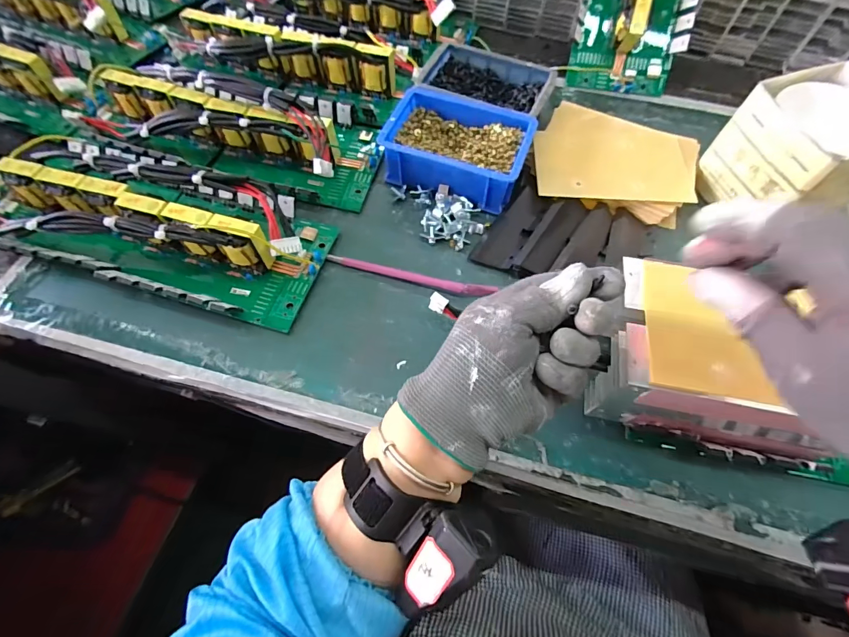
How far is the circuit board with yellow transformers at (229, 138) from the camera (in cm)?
44.5
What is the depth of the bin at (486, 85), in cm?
47.9
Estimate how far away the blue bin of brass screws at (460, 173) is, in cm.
43.7
